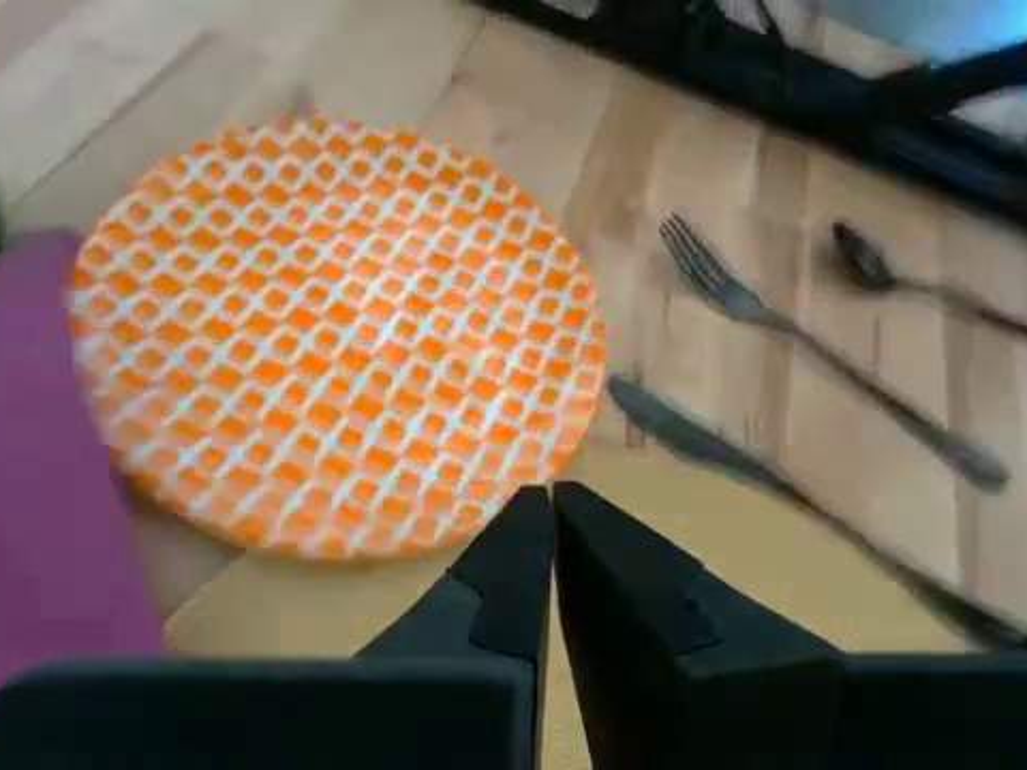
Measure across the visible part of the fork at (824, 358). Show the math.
Real size ≈ 20.7 cm
Opposite edges: (662, 235), (997, 490)
Size in pixels = √((997 − 662)² + (490 − 235)²) = 421 px
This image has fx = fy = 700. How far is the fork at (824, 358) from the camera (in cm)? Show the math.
Depth = focal length × real size ÷ size in pixels = 700 × 20.7 ÷ 421 = 34.4 cm
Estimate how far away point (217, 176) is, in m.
0.295
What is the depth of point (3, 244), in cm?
27.9
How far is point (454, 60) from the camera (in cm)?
40.7
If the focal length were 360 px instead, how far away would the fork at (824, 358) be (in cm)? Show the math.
Depth = focal length × real size ÷ size in pixels = 360 × 20.7 ÷ 421 = 17.7 cm
